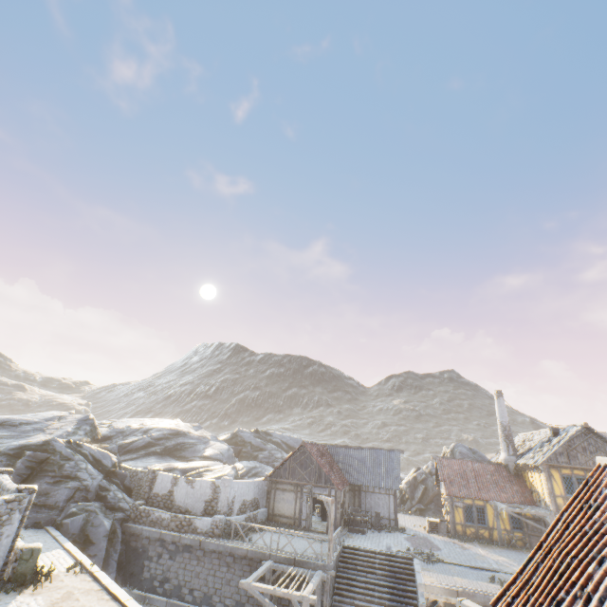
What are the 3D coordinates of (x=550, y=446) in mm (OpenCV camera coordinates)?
(18952, 10949, 23281)

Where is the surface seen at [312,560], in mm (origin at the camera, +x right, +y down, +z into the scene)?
(499, 14212, 16812)

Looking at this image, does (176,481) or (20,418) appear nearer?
(176,481)

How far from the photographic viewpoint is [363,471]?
27.7m

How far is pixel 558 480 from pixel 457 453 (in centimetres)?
1307

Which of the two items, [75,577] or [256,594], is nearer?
[75,577]

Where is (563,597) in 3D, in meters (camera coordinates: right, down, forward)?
(4.62, 5.22, 5.38)

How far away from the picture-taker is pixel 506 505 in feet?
79.5

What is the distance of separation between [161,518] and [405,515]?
24378 millimetres

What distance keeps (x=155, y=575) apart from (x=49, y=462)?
1008 centimetres

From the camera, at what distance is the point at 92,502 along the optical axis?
63.7 ft

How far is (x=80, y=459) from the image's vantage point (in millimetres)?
21328

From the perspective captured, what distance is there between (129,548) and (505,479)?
96.1 feet

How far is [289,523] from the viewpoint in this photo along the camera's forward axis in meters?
23.0

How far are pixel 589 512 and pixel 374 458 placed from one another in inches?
970

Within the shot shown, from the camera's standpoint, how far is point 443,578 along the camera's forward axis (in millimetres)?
16109

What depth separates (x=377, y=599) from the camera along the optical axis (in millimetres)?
16719

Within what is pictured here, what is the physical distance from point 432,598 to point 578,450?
636 inches

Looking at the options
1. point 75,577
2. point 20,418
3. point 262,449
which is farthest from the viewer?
point 262,449

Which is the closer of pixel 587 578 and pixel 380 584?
pixel 587 578

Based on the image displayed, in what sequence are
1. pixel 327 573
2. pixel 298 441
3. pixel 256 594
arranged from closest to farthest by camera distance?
pixel 256 594 → pixel 327 573 → pixel 298 441

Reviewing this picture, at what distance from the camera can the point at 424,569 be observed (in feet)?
56.0

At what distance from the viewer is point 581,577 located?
215 inches
